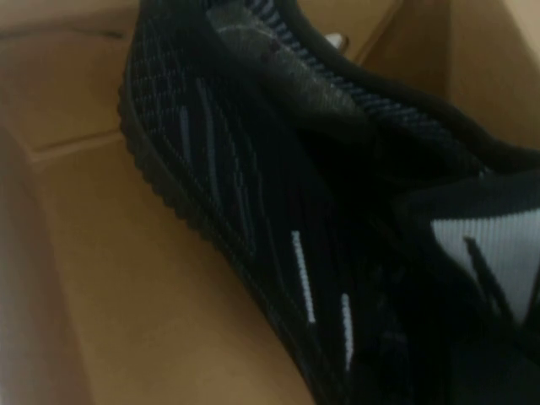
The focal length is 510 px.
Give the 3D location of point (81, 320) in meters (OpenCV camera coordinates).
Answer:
(-0.092, 0.057, 0.258)

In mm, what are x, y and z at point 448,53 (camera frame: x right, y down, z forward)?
(89, -74, 245)

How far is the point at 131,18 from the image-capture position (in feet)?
0.636

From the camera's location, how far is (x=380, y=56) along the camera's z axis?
28.9 cm

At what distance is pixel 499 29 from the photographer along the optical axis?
21.3cm

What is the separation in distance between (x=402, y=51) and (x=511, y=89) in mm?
72

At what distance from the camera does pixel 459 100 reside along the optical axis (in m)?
0.249

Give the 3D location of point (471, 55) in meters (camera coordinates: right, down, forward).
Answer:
(0.094, -0.069, 0.232)

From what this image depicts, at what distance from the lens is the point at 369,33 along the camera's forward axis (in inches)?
10.70

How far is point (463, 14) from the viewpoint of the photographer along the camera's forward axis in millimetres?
228

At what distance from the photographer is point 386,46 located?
0.923 feet

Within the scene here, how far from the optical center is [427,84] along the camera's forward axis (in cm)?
26.6

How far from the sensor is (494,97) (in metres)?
0.226
